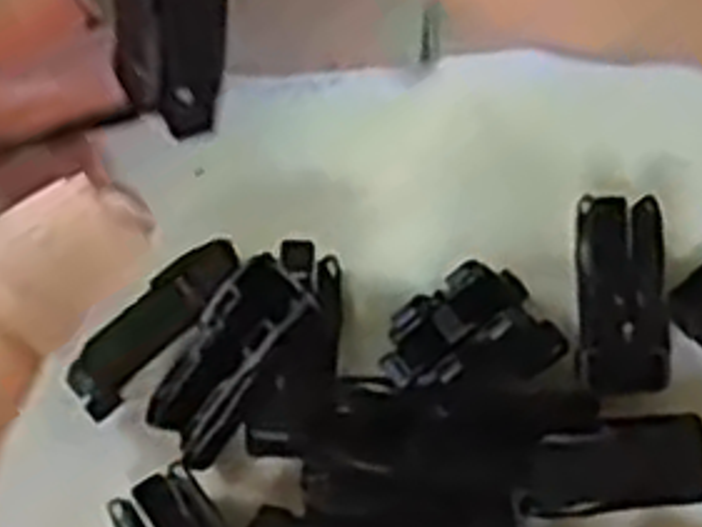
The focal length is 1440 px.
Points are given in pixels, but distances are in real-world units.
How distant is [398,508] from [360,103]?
105 mm

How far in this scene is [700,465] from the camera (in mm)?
319

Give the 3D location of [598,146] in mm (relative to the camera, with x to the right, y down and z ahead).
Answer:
(61, -29, 352)

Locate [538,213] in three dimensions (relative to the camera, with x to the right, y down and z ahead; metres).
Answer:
(0.046, -0.012, 0.350)

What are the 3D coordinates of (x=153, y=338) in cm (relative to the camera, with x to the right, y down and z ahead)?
(-4.3, 1.6, 32.3)

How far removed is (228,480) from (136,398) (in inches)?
1.11

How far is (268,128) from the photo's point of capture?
35.7 centimetres

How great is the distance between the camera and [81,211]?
223mm

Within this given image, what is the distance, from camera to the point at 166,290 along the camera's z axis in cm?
32.1

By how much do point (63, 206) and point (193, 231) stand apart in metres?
0.123

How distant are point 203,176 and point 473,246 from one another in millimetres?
68

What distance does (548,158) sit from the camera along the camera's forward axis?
35.2 centimetres

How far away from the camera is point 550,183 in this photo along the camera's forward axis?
0.351 meters

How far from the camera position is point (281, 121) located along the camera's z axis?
0.358 metres

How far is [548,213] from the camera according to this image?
0.349 m

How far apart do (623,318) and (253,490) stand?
95 millimetres

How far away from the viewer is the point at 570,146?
35.3cm

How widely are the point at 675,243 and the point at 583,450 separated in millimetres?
64
